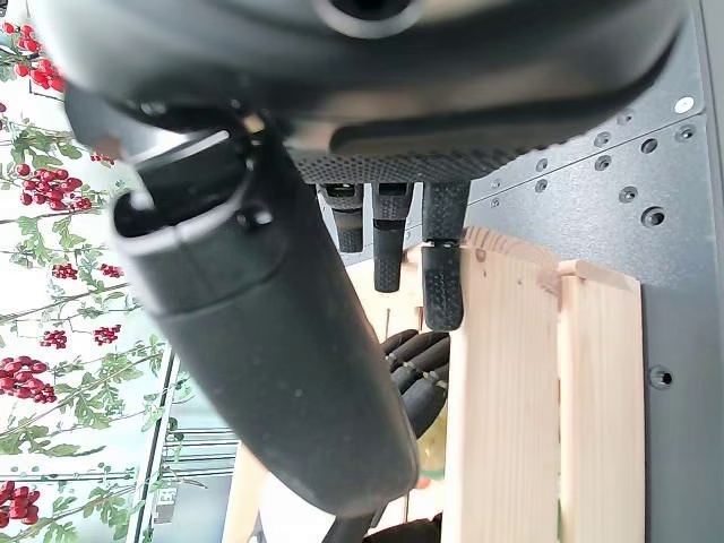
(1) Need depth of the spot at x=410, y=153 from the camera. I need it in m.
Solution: 0.068 m.
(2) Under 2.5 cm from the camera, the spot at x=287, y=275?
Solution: No.
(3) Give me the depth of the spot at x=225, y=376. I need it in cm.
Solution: 6.3 cm.
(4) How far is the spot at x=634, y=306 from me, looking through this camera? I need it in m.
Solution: 0.210 m.
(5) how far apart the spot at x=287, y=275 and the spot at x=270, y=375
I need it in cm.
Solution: 2.0 cm.
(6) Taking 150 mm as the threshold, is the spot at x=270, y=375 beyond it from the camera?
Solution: No.
